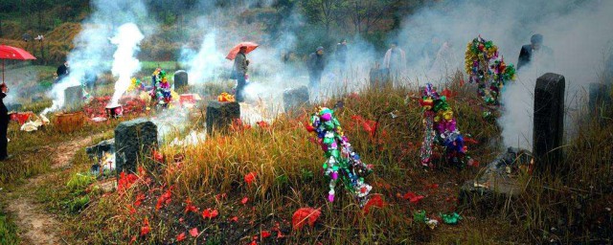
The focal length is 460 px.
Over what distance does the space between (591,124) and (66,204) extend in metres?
6.25

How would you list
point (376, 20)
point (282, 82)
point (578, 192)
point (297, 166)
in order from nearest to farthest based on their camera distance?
point (578, 192) → point (297, 166) → point (282, 82) → point (376, 20)

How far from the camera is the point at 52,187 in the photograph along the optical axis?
630 cm

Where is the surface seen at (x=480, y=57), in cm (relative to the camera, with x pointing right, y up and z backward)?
(289, 108, -760)

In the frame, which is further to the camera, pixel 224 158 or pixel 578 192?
pixel 224 158

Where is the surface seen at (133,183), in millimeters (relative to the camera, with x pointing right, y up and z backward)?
(-2036, -716, -5379)

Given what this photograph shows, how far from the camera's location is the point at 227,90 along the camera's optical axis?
1417 cm

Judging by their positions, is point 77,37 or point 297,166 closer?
point 297,166

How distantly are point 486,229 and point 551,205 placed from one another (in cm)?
59

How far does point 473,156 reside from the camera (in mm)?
6039

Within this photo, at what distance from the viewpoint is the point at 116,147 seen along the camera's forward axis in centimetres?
577

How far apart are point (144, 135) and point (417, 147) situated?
3533mm

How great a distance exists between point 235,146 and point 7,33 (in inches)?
867

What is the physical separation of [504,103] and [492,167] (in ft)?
8.80

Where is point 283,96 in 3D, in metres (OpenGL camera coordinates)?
(-0.43, 0.50, -8.72)

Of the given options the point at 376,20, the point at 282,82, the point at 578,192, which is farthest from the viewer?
the point at 376,20

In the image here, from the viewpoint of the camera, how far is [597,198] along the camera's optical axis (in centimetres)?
399

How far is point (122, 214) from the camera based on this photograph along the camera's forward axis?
4941 mm

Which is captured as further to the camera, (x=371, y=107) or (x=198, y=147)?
(x=371, y=107)

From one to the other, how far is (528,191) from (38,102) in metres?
14.5

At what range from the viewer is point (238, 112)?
22.7 feet

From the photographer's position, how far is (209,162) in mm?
5148

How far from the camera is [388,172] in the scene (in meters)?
5.32
